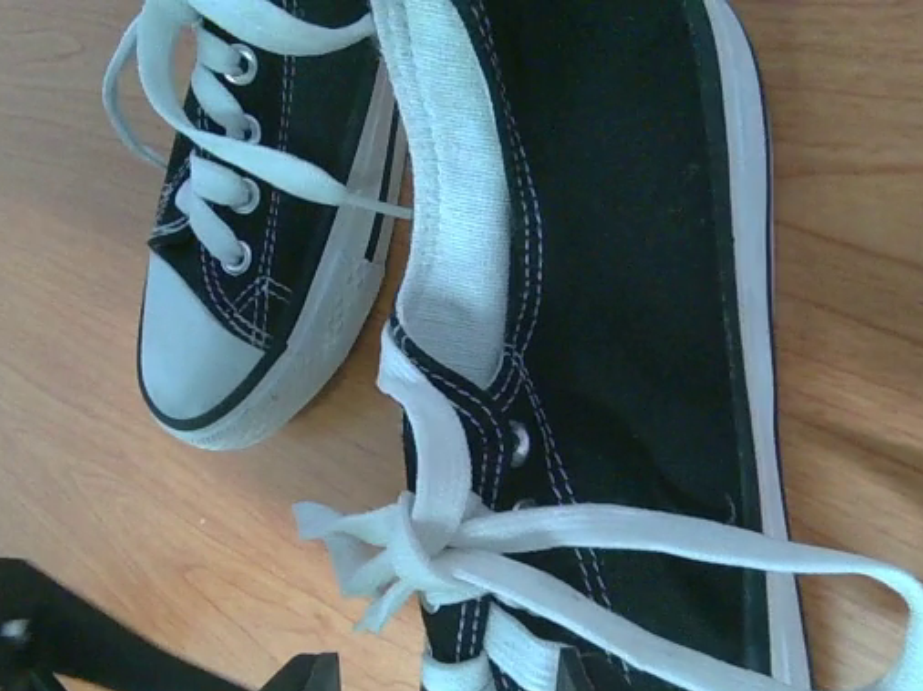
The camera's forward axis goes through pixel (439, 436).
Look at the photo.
Determine the 3D coordinates of the white sole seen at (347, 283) in the camera frame, defined as x right, y down, z forward, and express them in centimetres.
Answer:
(-2.6, -4.3, 20.2)
What would the coordinates of the shoe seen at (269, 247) be in the camera's reference frame (x right, y down, z forward), in centimetres?
Answer:
(-4.6, -5.1, 19.4)
Describe the metal eyelet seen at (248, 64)'s position with the gripper's fingertips as the reference point: three values x, y, z in centimetres, camera axes x right, y down, z forward.
Answer:
(-5.0, -13.0, 8.8)
